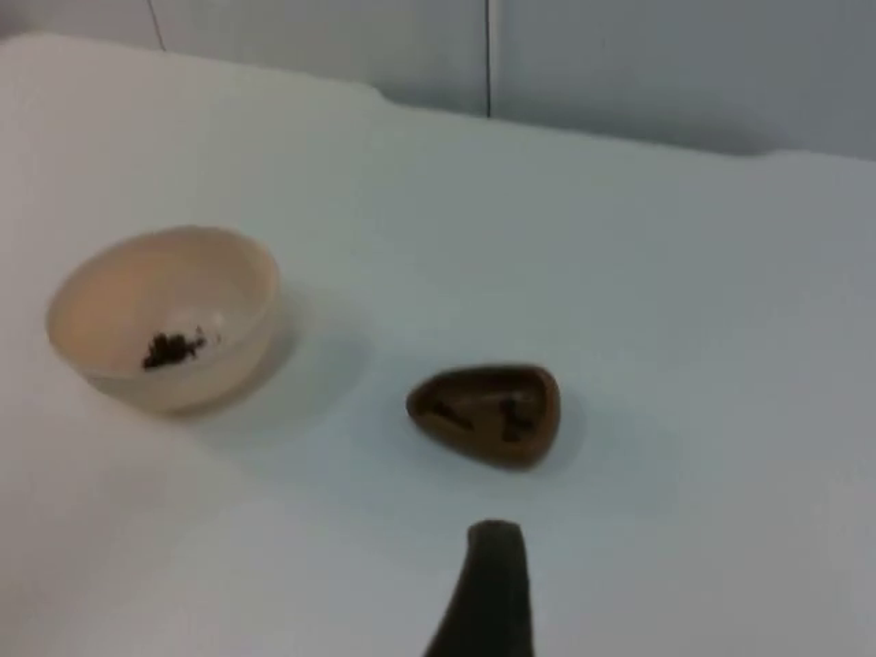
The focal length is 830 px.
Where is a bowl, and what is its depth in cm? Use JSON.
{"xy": [166, 315], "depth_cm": 59.7}
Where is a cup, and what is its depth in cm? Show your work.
Pixel: (486, 412)
Edge pixels: (413, 420), (559, 415)
Apparent size = sqrt((559 - 413)^2 + (420 - 415)^2) = 146 px
Real size ≈ 8.9 cm
Distance = focal length * real size / apparent size = 830 * 8.9 / 146 = 50.6 cm
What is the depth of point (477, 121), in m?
0.801
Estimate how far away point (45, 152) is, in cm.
80.7
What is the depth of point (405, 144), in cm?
78.0
